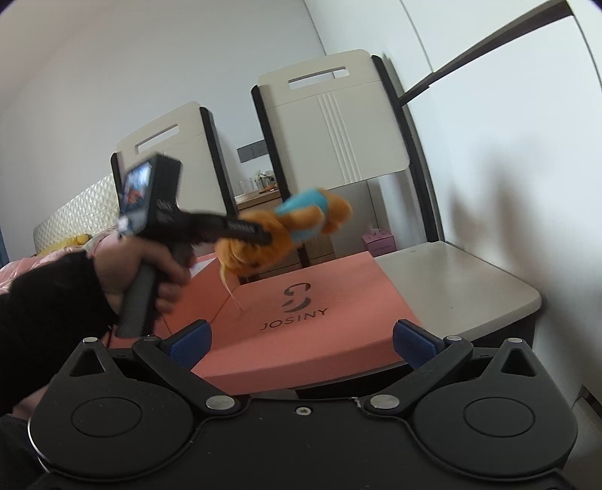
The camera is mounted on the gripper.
- Quick one: depth of the surface at (x=176, y=382)?
- 6.2 cm
- Tell me which of the surface at (x=110, y=228) and the surface at (x=248, y=388) is more distant from the lens.
- the surface at (x=110, y=228)
- Depth difference? the surface at (x=181, y=192) vs. the surface at (x=376, y=342).
- 37.6 cm
- Camera distance of the surface at (x=286, y=302)?
- 45.2 cm
- I want to know how far the surface at (x=281, y=20) is from the camera.
- 122.3 cm
- Taking depth into account, what's the distance between the surface at (x=376, y=342) and the surface at (x=286, y=302)?
- 20.3 cm
